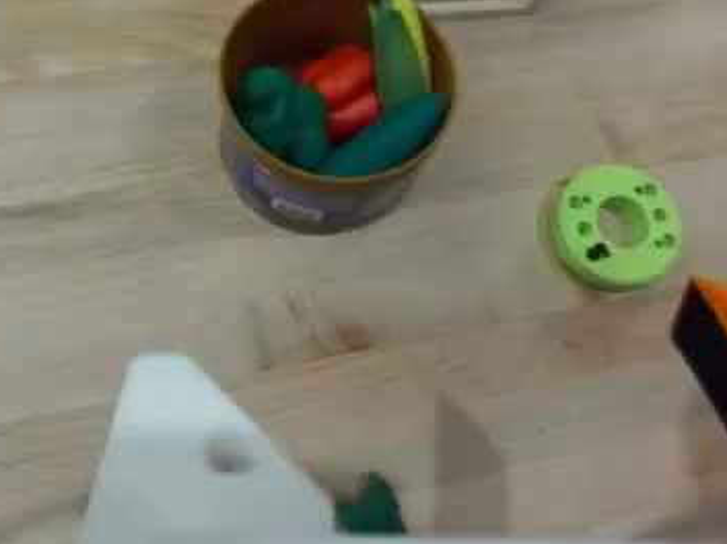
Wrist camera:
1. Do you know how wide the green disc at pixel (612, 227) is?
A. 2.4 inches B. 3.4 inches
B.
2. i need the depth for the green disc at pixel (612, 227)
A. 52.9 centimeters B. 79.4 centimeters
A.
